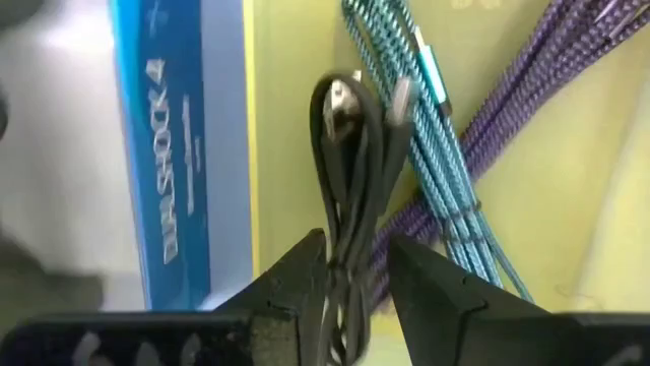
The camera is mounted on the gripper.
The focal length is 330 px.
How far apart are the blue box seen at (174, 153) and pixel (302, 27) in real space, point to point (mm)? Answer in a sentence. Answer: The segment joining the blue box seen at (174, 153) and pixel (302, 27) has a length of 73mm.
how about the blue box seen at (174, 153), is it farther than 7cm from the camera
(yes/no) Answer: yes
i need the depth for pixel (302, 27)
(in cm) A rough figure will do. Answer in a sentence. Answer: From the lens, pixel (302, 27) is about 14cm away.
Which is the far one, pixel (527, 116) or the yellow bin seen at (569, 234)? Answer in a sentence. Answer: Depth comparison of pixel (527, 116) and the yellow bin seen at (569, 234): the farther is the yellow bin seen at (569, 234).
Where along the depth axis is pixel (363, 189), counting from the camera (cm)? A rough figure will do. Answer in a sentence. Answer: From where the picture was taken, pixel (363, 189) is about 11cm away.
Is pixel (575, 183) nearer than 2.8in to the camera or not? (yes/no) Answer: no
